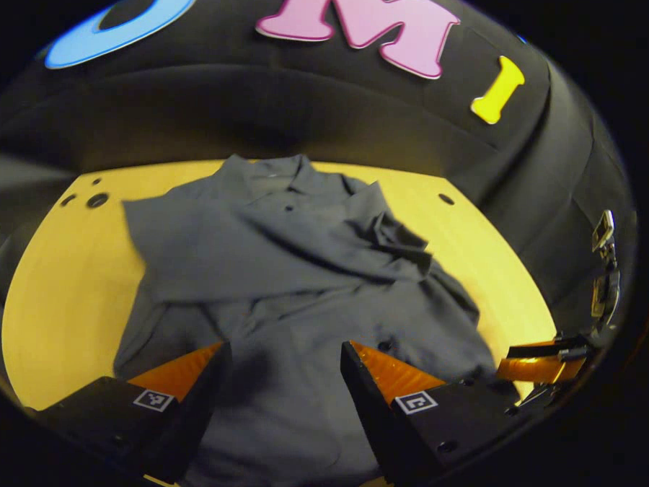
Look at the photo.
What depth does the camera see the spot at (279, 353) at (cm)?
Roughly 18.5 centimetres

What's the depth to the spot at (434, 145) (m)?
Roughly 0.474 metres

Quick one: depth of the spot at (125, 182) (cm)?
Roughly 32.6 centimetres

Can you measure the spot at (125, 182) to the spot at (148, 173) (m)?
Roughly 0.056 metres

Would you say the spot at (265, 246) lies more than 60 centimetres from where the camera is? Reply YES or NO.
NO

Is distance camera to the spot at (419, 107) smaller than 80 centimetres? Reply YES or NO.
YES

